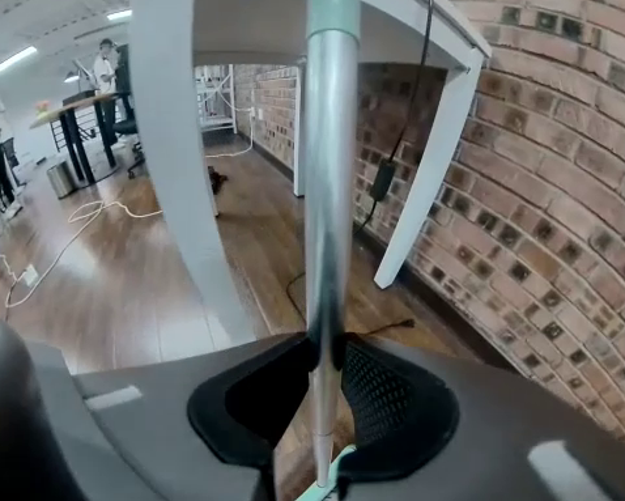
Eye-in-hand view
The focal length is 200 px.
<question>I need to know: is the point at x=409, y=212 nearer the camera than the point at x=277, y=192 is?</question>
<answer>yes</answer>
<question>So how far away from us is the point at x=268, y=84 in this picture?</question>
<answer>1172 millimeters</answer>
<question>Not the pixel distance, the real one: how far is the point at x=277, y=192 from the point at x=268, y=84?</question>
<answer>882 millimeters</answer>
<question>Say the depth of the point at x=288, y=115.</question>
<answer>1074 millimeters</answer>
